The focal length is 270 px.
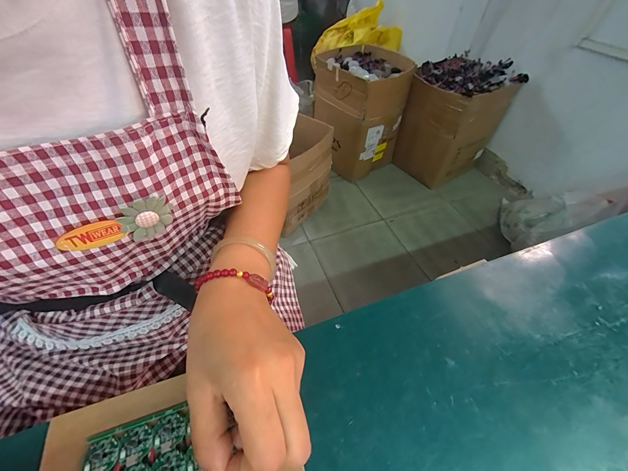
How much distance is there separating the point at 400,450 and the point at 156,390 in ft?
0.641

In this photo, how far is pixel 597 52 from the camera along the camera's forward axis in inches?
36.34

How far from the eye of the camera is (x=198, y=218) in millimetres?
248

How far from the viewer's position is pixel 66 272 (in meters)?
0.199

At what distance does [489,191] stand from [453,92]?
2.129 ft

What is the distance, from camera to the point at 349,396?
21.9cm

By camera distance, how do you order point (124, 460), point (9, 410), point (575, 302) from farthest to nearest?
1. point (9, 410)
2. point (575, 302)
3. point (124, 460)

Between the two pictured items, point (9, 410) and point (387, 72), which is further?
point (387, 72)

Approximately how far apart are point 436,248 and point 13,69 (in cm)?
123.5

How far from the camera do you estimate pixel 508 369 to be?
23.6 centimetres

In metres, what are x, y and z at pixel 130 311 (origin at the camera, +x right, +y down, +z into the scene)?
(-0.194, 0.080, 0.282)

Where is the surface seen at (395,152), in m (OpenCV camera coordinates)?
(0.457, -0.462, 1.492)

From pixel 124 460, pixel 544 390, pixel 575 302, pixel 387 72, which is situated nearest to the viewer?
pixel 124 460

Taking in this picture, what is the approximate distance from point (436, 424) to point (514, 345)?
10.8 centimetres

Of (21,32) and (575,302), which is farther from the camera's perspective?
(575,302)

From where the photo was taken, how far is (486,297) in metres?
0.276

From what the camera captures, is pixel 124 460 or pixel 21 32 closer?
pixel 21 32

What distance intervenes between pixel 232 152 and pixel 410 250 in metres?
1.087

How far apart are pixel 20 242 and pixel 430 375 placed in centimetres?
31.6

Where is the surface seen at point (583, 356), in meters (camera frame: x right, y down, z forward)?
(0.247, 0.111, 0.245)

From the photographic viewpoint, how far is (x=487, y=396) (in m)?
0.223

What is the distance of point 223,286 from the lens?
200mm

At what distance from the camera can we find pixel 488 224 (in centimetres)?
131.4
